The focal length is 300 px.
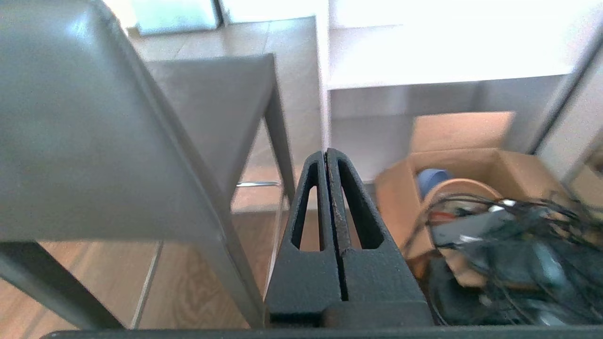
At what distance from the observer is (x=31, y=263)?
46.2cm

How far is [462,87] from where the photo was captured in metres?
1.074

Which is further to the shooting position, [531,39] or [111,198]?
[531,39]

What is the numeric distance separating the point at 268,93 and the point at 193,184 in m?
0.323

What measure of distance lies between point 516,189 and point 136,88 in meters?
0.860

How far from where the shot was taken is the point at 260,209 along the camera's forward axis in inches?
41.92

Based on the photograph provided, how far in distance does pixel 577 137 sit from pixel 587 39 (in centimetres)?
21.3

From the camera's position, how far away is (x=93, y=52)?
17.9 cm

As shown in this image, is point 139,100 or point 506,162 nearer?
point 139,100

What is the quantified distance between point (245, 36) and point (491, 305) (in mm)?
2134

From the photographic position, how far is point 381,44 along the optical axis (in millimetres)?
818

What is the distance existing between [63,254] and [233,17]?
2021 millimetres

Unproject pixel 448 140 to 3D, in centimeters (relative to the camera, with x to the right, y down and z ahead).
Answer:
(39.2, -8.4, 82.6)

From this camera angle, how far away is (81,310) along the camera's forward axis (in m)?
0.559

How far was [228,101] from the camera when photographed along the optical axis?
1.643 feet

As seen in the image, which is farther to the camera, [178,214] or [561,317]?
[561,317]

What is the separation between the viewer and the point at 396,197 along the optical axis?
31.79 inches

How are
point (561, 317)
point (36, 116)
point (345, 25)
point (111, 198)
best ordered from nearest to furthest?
point (36, 116) → point (111, 198) → point (561, 317) → point (345, 25)

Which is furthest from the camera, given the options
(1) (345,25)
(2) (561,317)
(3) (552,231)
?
(1) (345,25)

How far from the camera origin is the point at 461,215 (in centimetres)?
80.1

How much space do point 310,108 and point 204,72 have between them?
0.916 meters

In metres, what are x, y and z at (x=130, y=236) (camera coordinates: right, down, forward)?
(-0.185, 0.069, 0.321)

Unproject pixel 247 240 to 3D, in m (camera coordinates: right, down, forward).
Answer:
(-0.187, 0.223, 0.985)
